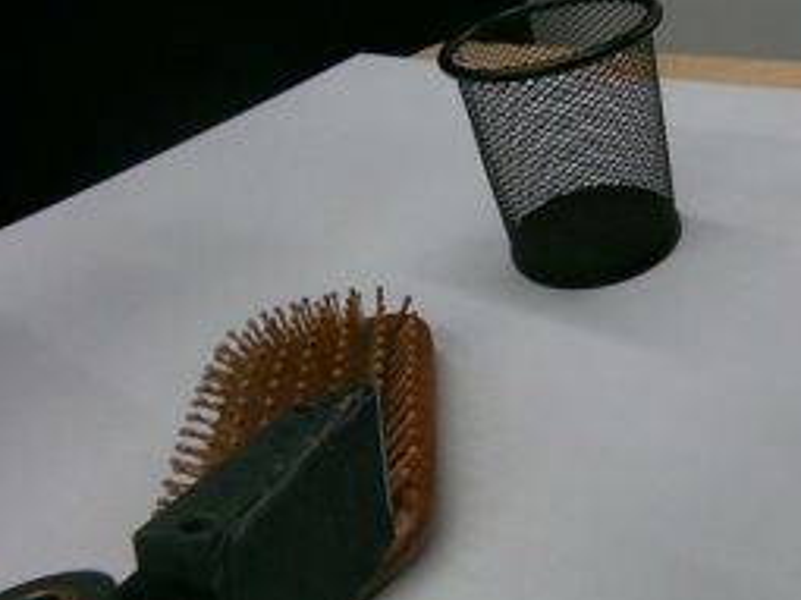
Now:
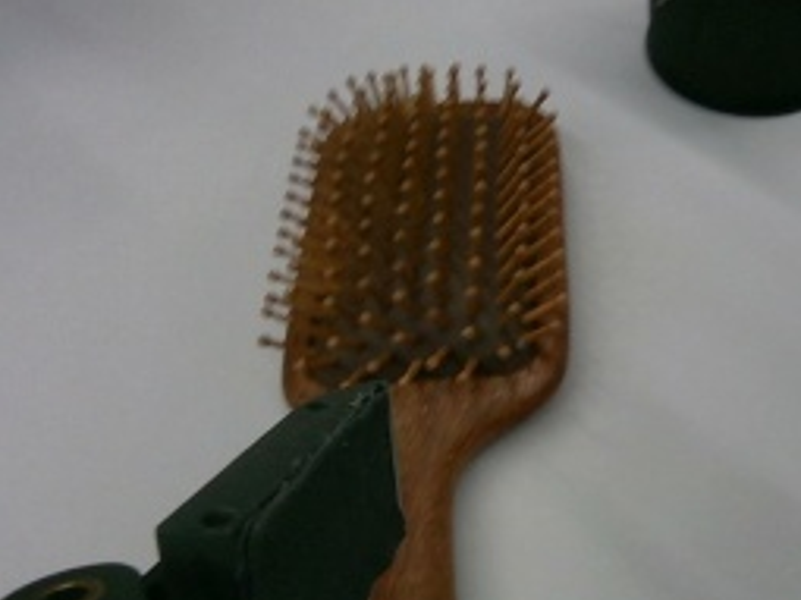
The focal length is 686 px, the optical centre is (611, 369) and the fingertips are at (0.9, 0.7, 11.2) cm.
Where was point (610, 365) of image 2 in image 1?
[484, 510]
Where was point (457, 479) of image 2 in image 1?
out of view
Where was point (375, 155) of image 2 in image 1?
[278, 366]
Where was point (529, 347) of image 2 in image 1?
[393, 500]
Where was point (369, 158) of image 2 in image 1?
[272, 369]
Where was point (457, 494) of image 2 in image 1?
out of view
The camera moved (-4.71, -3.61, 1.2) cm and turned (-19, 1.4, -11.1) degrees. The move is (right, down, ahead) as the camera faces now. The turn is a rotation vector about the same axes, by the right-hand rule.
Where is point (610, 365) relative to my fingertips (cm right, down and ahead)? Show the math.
In image 1: (484, 510)
Lens distortion: small
Without the rotation = (484, 510) rotated by (19, -1.4, 11.1) degrees = (465, 253)
Shift in x = 465 - 610 = -145 px
Pixels from centre = 465 - 611 = -146 px
Depth = (focal length * move right - pixels from centre * move ahead) / shift = (686 * (-4.71) - (-146) * 1.2) / (-145) = (-3231.06 - (-175.2)) / (-145) = -3055.86 / (-145) = 21.1 cm
Right of the camera = (x - centre x) * depth / focal length = (610 - 611) * 21.1 / 686 = 0.0 cm
Down from the camera = (y - centre y) * depth / focal length = (365 - 369) * 21.1 / 686 = -0.1 cm
Offset = (right, down, depth) - fingertips = (0.0, -0.1, 21.1) - (0.9, 0.7, 11.2) = (-0.9, -0.8, 9.9) cm
Is that point where the fingertips would close? no
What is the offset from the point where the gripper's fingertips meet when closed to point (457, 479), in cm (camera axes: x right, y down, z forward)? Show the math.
In image 1: out of view, so can't triangulate
Depth ~ 18.3 cm
Right of the camera = (x - centre x) * depth / focal length = (457 - 611) * 18.3 / 686 = -4.1 cm
Down from the camera = (y - centre y) * depth / focal length = (479 - 369) * 18.3 / 686 = 2.9 cm
Offset = (right, down, depth) - fingertips = (-4.1, 2.9, 18.3) - (0.9, 0.7, 11.2) = (-5.0, 2.2, 7.1) cm
Is that point where the fingertips would close? no
